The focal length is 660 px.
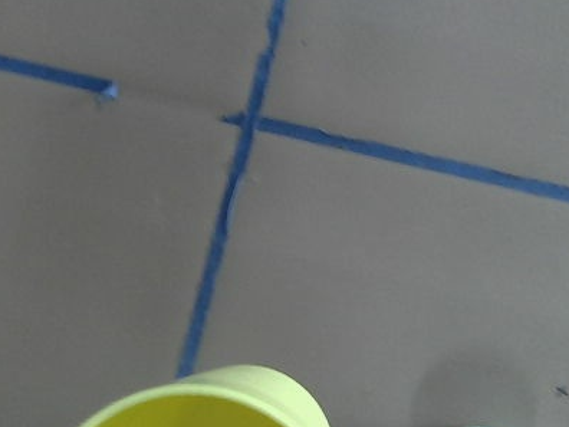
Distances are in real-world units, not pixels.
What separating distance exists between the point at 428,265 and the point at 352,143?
0.302 ft

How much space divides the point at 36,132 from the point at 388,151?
22.7 cm

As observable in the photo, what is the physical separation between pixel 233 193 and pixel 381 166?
0.317 ft

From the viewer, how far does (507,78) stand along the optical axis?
1.386 ft

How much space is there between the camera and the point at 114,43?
1.398ft

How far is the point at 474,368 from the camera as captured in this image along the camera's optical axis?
0.43 m

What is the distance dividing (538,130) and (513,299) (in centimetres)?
10.9

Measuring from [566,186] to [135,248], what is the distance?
279 millimetres

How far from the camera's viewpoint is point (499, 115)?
42.3 centimetres

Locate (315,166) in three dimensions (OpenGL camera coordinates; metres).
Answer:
(0.020, 0.031, -0.426)

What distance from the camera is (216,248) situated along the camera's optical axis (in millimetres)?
428

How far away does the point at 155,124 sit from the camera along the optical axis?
0.43 meters

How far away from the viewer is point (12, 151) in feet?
1.41

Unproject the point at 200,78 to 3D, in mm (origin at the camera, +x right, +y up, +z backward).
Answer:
(-54, 87, -426)

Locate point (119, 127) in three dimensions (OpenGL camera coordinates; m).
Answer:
(-0.106, 0.056, -0.427)

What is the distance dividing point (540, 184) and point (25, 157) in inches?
13.07

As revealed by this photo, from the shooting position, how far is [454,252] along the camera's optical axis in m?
0.43

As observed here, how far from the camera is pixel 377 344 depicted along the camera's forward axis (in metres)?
0.43
